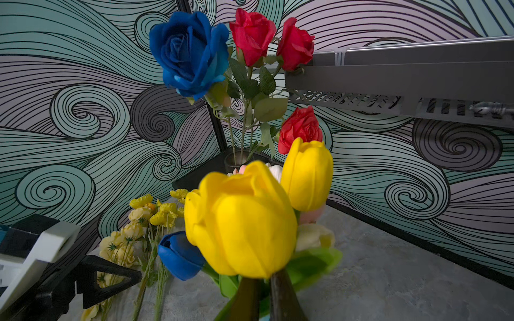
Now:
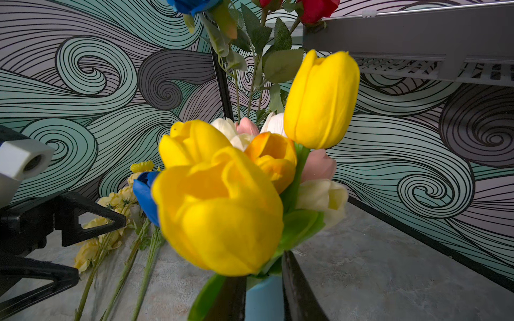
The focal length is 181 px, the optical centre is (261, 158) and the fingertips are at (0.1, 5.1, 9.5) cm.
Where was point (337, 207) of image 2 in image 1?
[328, 246]
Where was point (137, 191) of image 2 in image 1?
[162, 255]
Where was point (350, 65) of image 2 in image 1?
[321, 156]
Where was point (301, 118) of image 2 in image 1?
[291, 190]
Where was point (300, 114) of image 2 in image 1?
[290, 187]
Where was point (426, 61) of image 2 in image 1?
[390, 95]
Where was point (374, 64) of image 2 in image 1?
[349, 96]
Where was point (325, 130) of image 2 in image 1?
[309, 200]
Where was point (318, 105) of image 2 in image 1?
[302, 183]
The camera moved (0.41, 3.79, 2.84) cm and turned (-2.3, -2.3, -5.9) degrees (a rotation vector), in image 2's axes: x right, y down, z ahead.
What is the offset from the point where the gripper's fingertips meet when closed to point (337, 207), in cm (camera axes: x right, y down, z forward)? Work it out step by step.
Same point in image 1: (328, 246)
Lens distortion: small, but non-square pixels can throw off triangulation
Depth by eye ≈ 11.2 cm
Right of the camera ≈ 4.7 cm
Down from the camera ≈ 2.8 cm
Offset = (right, down, depth) - fingertips = (4.7, 2.8, 11.2) - (0.1, 5.1, 9.5) = (4.6, -2.3, 1.7) cm
Between the fingers? no
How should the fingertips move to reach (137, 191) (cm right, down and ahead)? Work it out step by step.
Same point in image 1: (162, 255)
Lens distortion: small, but non-square pixels can throw off triangulation
Depth by eye ≈ 12.3 cm
Right of the camera ≈ -8.5 cm
Down from the camera ≈ 2.1 cm
Offset = (right, down, depth) - fingertips = (-8.5, 2.1, 12.3) - (0.1, 5.1, 9.5) = (-8.6, -3.0, 2.8) cm
Between the fingers? no
